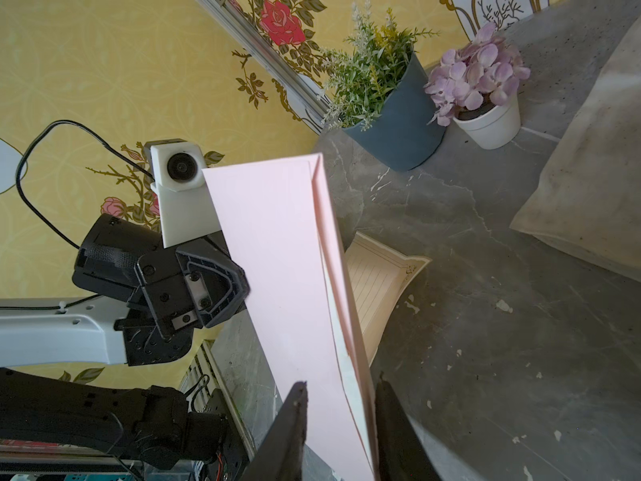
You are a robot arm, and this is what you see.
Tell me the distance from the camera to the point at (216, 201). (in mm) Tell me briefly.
Close to 168 mm.
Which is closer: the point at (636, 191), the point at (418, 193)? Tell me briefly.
It looks like the point at (636, 191) is nearer.
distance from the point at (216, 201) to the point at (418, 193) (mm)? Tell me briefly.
Straight line: 311 mm.
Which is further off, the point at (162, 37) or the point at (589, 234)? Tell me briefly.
The point at (162, 37), I'd say.
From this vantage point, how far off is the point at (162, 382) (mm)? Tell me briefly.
The point at (162, 382) sits about 718 mm away.
